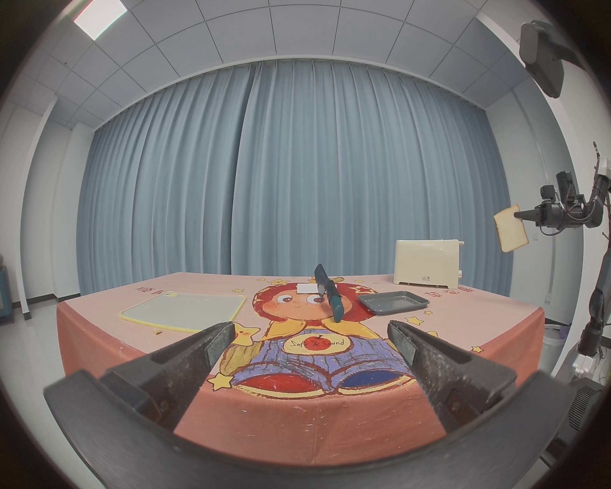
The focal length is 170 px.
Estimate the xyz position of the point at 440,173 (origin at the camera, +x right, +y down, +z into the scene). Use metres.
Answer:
(1.240, -0.633, 1.178)

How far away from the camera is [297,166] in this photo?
1.191m

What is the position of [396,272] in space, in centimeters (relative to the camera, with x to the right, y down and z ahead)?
(32.4, 10.7, 53.4)

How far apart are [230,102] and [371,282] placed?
187.6 cm

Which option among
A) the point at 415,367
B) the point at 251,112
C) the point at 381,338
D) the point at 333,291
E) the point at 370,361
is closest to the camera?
the point at 415,367

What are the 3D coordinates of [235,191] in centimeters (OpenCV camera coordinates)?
(-51.9, -38.3, 114.7)

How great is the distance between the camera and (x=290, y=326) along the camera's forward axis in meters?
0.271

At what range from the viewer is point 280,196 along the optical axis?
1.216m

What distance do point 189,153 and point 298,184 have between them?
3.460 ft

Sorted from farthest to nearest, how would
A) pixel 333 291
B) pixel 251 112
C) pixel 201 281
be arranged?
pixel 251 112 → pixel 201 281 → pixel 333 291

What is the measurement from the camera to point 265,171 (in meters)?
1.180

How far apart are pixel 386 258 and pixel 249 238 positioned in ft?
3.478

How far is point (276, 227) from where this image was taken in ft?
4.036

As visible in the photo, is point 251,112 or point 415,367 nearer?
point 415,367

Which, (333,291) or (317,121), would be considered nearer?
(333,291)

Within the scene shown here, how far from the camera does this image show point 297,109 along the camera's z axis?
3.911 ft

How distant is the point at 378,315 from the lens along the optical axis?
0.299m

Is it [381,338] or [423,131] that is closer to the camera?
[381,338]

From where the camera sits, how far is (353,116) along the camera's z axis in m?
1.192

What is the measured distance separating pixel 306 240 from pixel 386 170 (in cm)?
85.8

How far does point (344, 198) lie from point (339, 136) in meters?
0.534

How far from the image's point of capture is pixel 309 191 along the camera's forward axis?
119.1cm

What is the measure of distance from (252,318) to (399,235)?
1.253 meters
